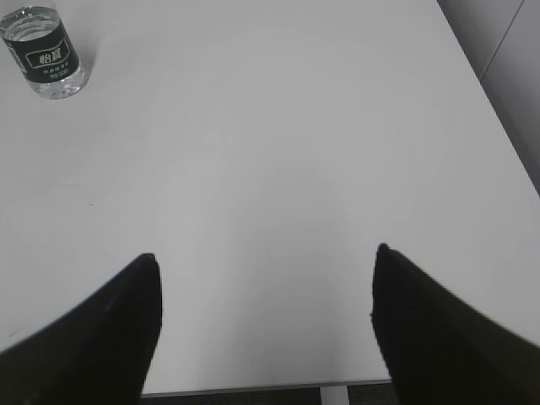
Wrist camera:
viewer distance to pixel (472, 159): 16.9 inches
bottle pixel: (44, 52)
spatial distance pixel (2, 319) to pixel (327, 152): 12.6 inches
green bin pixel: not in the image
